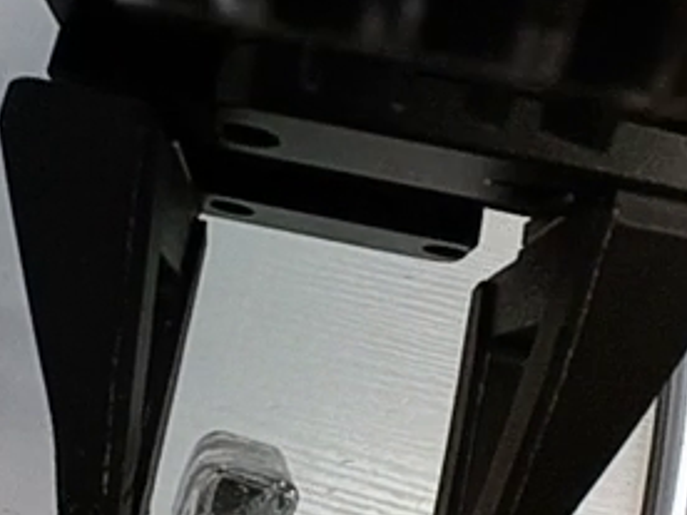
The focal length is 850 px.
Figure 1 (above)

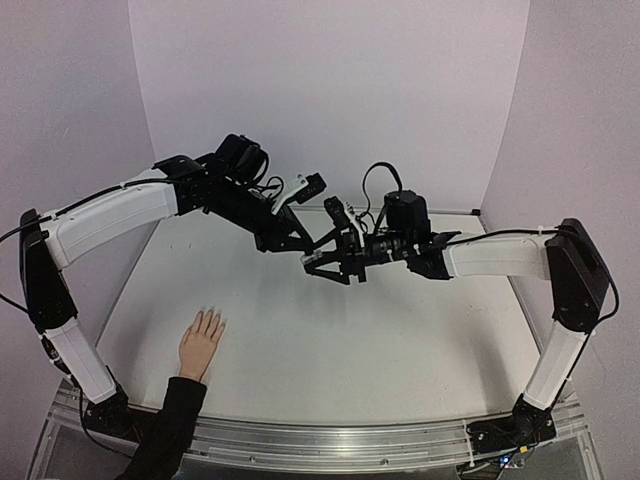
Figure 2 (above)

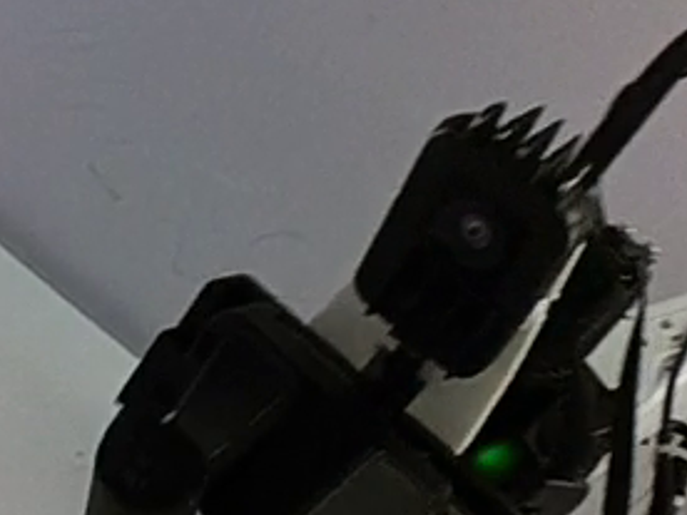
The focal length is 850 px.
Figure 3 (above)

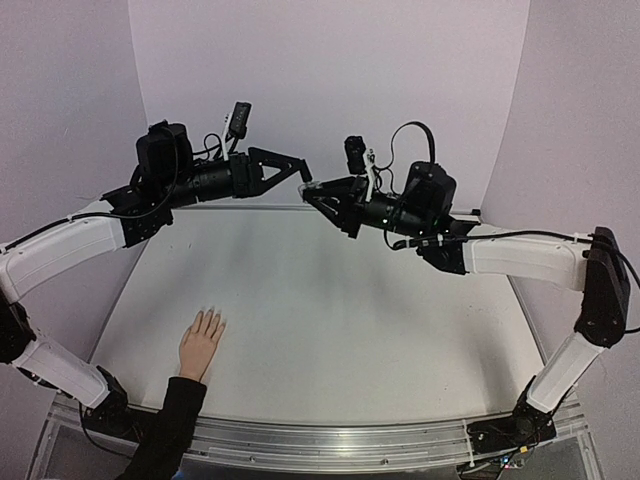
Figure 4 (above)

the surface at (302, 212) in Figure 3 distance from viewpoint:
75 cm
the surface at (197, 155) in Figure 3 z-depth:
75 cm
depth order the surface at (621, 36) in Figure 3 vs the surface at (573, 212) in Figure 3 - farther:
The surface at (621, 36) in Figure 3
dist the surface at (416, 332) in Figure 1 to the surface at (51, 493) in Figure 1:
18 cm
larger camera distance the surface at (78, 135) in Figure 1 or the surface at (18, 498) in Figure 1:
The surface at (18, 498) in Figure 1
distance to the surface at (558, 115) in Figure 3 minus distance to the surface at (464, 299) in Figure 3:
51 cm
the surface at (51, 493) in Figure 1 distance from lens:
33 cm
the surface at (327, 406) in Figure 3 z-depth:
20 cm
